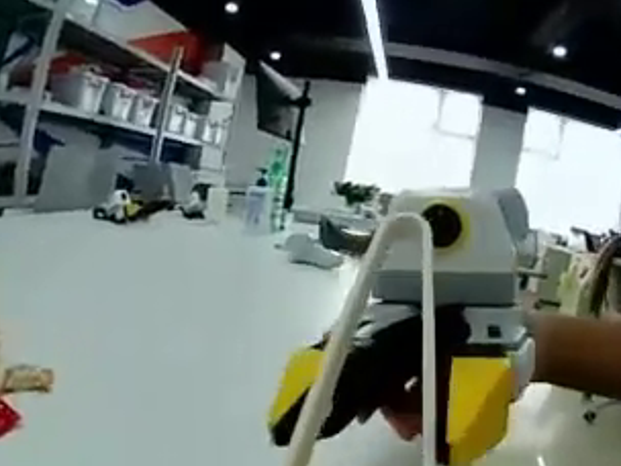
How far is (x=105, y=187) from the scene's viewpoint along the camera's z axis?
2.148m

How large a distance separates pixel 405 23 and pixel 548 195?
2.884m

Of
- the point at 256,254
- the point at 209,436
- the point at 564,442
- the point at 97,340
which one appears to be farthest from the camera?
the point at 564,442

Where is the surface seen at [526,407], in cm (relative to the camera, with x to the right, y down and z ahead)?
(102.7, 85.5, 178.5)

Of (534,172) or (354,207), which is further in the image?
(534,172)

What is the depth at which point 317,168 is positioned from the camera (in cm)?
565.2

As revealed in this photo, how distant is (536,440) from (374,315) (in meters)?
1.752

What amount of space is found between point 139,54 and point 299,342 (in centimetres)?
318.4

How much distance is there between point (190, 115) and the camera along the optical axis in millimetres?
3926

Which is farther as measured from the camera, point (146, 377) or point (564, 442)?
point (564, 442)

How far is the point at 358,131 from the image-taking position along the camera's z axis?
220.68 inches

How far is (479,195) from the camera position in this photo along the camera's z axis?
20.9cm

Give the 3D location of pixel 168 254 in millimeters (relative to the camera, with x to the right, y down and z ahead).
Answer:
(-277, 34, 804)

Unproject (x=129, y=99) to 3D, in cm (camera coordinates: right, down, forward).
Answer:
(-139.9, -100.2, 292.9)

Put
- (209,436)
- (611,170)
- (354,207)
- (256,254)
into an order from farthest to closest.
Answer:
(611,170), (354,207), (256,254), (209,436)

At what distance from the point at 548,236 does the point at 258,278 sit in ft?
16.930

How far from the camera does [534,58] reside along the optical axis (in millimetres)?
4201

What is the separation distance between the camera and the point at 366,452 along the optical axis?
0.765 ft

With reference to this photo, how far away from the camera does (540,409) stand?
5.819 feet

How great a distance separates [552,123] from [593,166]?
808mm

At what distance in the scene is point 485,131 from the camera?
17.266 feet

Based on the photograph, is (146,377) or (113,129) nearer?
(146,377)

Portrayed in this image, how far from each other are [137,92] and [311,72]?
314.0 centimetres
